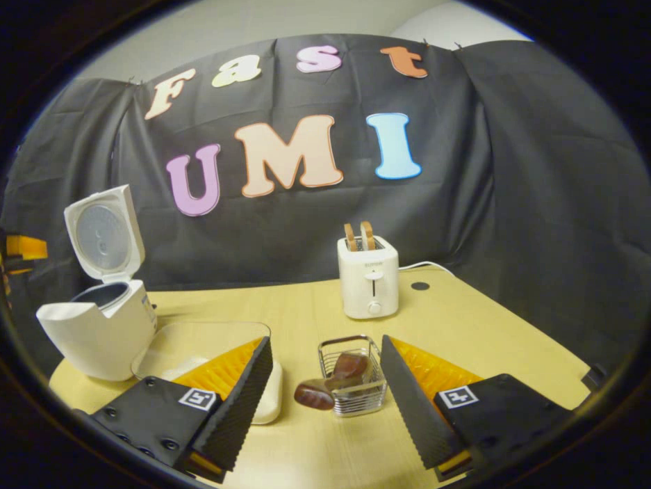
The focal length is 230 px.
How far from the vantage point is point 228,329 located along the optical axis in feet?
1.54

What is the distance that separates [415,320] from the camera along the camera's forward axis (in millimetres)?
455

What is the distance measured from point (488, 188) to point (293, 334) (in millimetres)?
963

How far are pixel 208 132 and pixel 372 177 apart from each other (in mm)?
665

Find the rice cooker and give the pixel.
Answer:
(96, 330)

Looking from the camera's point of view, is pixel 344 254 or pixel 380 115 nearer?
pixel 344 254

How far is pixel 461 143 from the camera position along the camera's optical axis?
0.71 meters

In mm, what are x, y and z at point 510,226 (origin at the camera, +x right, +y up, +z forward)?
(762, 95, 685)

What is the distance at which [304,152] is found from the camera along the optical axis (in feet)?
2.41

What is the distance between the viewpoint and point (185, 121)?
0.66 metres

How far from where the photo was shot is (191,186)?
0.71 m

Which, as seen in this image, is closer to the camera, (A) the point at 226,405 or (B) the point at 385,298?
(A) the point at 226,405

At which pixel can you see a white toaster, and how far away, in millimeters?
(368, 284), 455 millimeters

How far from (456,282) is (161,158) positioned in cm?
122.9

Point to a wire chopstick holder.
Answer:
(354, 378)

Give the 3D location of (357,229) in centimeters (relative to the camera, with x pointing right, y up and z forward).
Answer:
(11.3, 6.2, 78.1)

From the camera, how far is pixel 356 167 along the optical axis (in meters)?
0.75

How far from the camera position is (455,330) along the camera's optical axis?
1.266 feet

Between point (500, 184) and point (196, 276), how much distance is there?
4.360 feet

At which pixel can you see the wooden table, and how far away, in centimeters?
(481, 330), 36.2 centimeters

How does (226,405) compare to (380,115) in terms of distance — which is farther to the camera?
(380,115)
